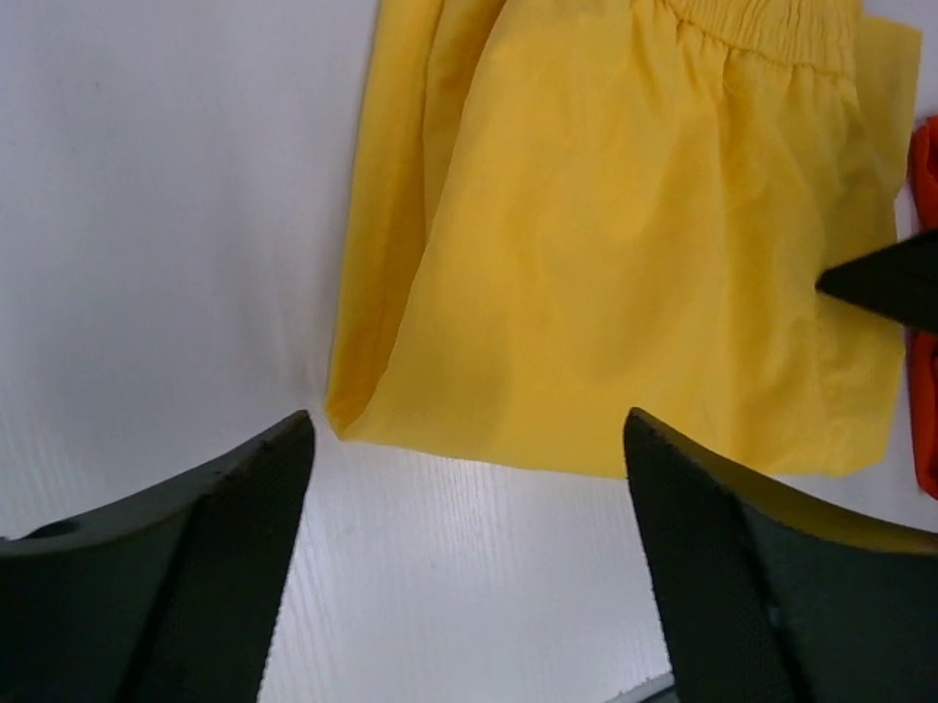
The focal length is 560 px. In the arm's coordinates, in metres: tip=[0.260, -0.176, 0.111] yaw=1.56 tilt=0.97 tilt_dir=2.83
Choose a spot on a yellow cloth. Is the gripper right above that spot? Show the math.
Yellow cloth: at (607, 194)
Spot straight below the gripper: (393, 401)
Gap right in the image ≈ 0.102 m
Gap up in the image ≈ 0.092 m
Image right, in the arm's axes = (cos(yaw), sin(yaw)) = (cos(1.56), sin(1.56)) = (0.011, 1.000)
Image up, in the arm's axes = (-sin(yaw), cos(yaw)) = (-1.000, 0.011)
Move = gap right · image right + gap up · image up = 0.102 · (0.011, 1.000) + 0.092 · (-1.000, 0.011) = (-0.091, 0.103) m
Target = tip + move = (0.260, -0.176) + (-0.091, 0.103) = (0.169, -0.073) m
Length of the move = √((-0.091)² + 0.103²) = 0.137 m
Lined up (within 0.02 m)? 0.137 ≥ 0.02, so no
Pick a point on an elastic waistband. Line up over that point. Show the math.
Elastic waistband: at (793, 32)
Spot straight below the gripper: (393, 401)
Gap right in the image ≈ 0.233 m
Gap up in the image ≈ 0.200 m
Image right, in the arm's axes = (cos(yaw), sin(yaw)) = (cos(1.56), sin(1.56)) = (0.011, 1.000)
Image up, in the arm's axes = (-sin(yaw), cos(yaw)) = (-1.000, 0.011)
Move = gap right · image right + gap up · image up = 0.233 · (0.011, 1.000) + 0.200 · (-1.000, 0.011) = (-0.197, 0.235) m
Target = tip + move = (0.260, -0.176) + (-0.197, 0.235) = (0.063, 0.059) m
Length of the move = √((-0.197)² + 0.235²) = 0.307 m
Lined up already (within 0.02 m)? 0.307 ≥ 0.02, so no
